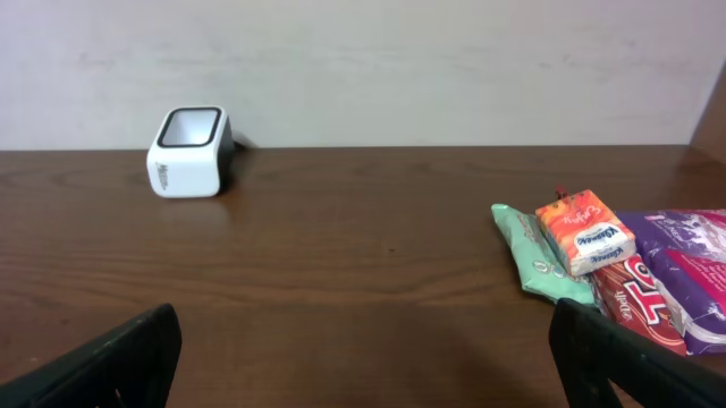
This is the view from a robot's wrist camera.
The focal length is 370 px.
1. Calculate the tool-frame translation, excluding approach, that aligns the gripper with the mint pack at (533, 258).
153 mm to the right, 110 mm down
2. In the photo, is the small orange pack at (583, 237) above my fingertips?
yes
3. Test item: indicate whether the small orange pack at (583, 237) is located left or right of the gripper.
right
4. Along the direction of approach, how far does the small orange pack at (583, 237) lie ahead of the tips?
200 mm
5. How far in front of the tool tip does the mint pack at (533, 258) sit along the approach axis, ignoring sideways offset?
205 mm
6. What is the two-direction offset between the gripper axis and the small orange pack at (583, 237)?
189 mm to the right, 85 mm down
